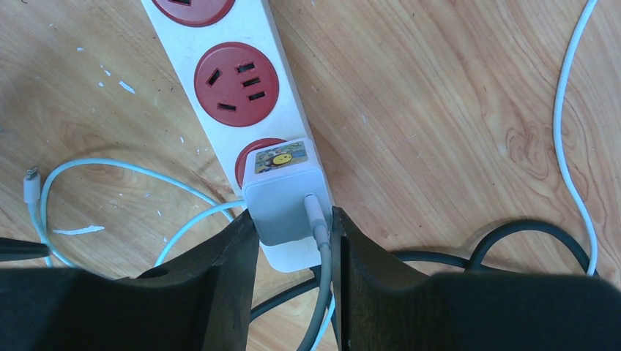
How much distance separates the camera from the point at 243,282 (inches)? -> 4.0 in
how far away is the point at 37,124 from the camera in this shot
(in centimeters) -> 17.3 cm
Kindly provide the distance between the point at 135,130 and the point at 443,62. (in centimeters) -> 17.2 cm
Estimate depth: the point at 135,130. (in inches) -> 6.9 in
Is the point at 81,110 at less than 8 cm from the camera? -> no
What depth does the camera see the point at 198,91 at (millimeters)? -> 138 mm
